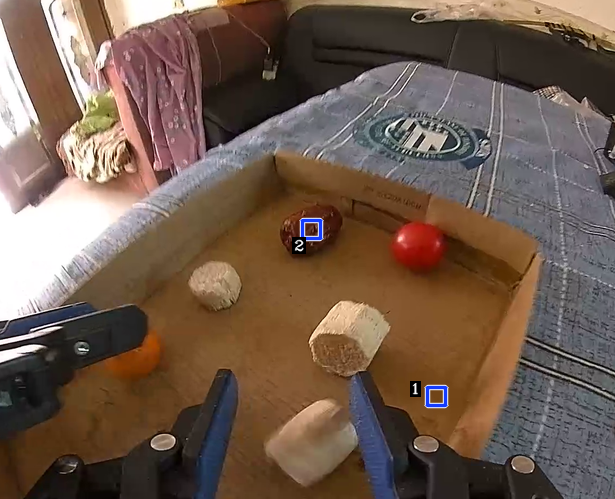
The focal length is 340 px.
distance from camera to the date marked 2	8 in
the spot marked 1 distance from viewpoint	5 in
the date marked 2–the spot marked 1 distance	5 in
